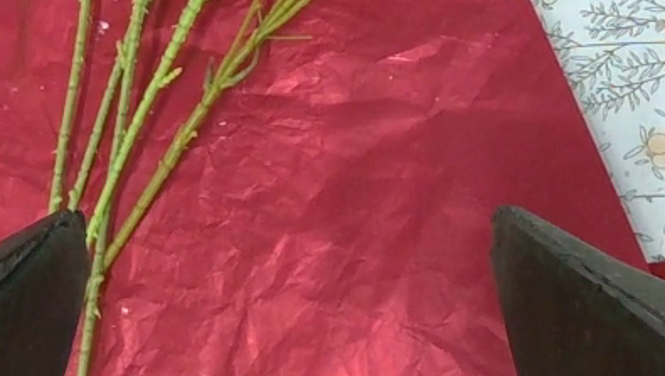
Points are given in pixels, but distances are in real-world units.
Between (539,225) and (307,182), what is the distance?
250 millimetres

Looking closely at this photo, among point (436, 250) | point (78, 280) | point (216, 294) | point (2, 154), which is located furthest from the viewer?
point (2, 154)

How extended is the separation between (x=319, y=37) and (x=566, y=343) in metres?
0.289

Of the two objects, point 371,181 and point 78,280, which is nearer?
point 78,280

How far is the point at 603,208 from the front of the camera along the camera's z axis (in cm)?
33.8

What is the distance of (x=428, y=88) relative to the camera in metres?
0.365

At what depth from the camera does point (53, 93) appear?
0.418 m

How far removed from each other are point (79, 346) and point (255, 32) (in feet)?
0.626

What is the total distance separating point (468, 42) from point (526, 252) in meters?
0.248

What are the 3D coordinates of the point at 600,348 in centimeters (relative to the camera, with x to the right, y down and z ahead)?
(3.5, 2.1, 10.0)

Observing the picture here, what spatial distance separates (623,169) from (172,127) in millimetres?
228

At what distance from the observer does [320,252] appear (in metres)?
0.370

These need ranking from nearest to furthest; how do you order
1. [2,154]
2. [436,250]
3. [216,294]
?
[436,250] → [216,294] → [2,154]

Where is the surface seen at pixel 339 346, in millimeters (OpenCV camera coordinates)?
(2, 77, 364)

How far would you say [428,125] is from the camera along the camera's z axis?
36.4cm

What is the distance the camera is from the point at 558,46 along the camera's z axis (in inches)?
13.85

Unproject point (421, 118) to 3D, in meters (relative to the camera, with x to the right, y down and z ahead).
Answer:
(0.044, -0.035, 0.365)

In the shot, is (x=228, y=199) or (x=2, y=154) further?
(x=2, y=154)

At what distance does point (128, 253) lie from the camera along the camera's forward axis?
0.395 m

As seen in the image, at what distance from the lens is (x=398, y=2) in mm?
371

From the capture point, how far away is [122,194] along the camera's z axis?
0.396 metres

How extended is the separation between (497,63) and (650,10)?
7.3 cm

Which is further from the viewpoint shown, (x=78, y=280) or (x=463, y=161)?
(x=463, y=161)
